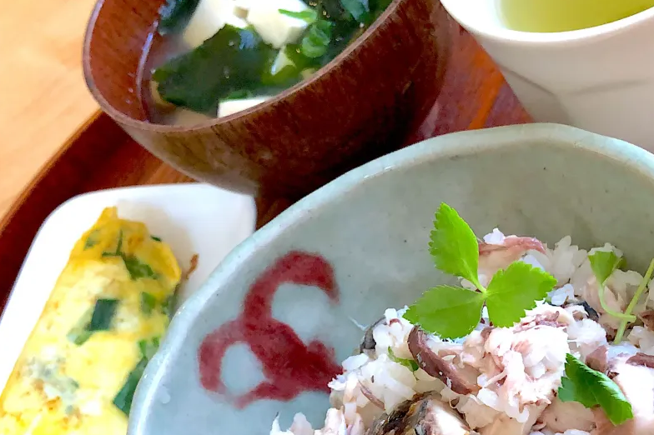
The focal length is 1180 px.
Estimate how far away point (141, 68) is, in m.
0.37
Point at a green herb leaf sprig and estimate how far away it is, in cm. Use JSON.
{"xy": [468, 302], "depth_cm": 27.9}
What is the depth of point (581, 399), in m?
0.27
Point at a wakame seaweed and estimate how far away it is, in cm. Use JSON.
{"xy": [216, 70], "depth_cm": 36.5}
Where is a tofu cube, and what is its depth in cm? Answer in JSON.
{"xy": [278, 21], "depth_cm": 36.2}
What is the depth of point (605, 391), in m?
0.27
